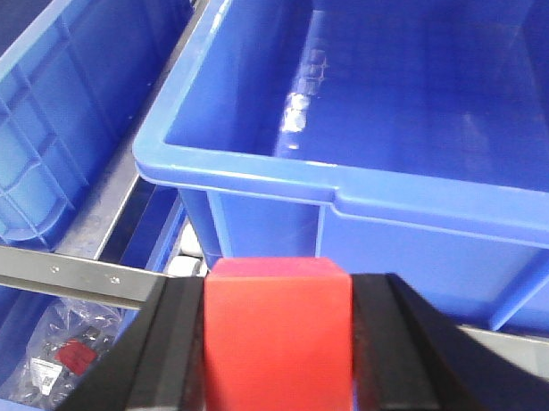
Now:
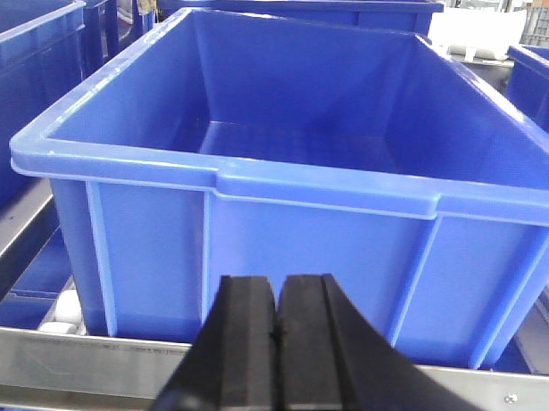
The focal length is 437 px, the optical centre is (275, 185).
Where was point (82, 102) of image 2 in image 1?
[191, 77]
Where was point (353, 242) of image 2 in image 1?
[477, 247]
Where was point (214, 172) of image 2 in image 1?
[333, 190]
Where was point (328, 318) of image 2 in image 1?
on the gripper
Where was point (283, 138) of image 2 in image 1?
[395, 32]
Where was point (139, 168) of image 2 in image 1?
[257, 182]
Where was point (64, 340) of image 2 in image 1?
hidden
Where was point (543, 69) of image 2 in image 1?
out of view
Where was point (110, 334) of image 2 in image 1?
hidden
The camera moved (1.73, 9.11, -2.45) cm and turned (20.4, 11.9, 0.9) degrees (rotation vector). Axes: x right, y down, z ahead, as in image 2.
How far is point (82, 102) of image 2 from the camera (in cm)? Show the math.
Match in image 1: (191, 77)
Lens distortion: small
Corrected for the turn = (191, 77) rotated by (-20.4, -11.9, -0.9) degrees = (93, 236)
Parallax in y = 236 - 102 = 134 px
Pixels from centre = 236 - 185 = 51 px
Depth = (focal length × move down - pixels from centre × move ahead) / parallax = (437 × 9.11 - 51 × (-2.45)) / 134 = (3981.07 - (-124.95)) / 134 = 4106.02 / 134 = 30.6 cm
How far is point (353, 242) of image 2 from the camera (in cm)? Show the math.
Match in image 1: (477, 247)
Lens distortion: small
Corrected for the turn = (477, 247) rotated by (-20.4, -11.9, -0.9) degrees = (393, 408)
Parallax in y = 408 - 242 = 166 px
Pixels from centre = 408 - 185 = 223 px
Depth = (focal length × move down - pixels from centre × move ahead) / parallax = (437 × 9.11 - 223 × (-2.45)) / 166 = (3981.07 - (-546.35)) / 166 = 4527.42 / 166 = 27.3 cm
